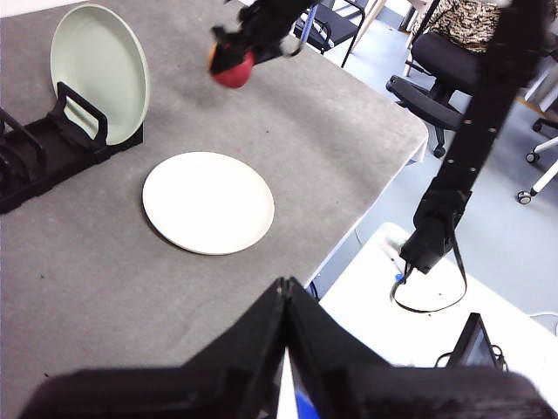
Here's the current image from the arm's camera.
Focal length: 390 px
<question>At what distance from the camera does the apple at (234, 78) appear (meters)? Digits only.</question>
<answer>0.650</answer>
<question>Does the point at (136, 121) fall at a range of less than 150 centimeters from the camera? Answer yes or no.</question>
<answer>Yes.</answer>
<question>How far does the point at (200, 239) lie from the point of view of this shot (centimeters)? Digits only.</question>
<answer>57.8</answer>
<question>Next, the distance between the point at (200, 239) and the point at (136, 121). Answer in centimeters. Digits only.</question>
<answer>20.2</answer>
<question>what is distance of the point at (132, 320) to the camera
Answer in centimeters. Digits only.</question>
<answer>49.0</answer>
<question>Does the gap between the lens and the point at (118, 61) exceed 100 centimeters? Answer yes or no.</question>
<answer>No.</answer>
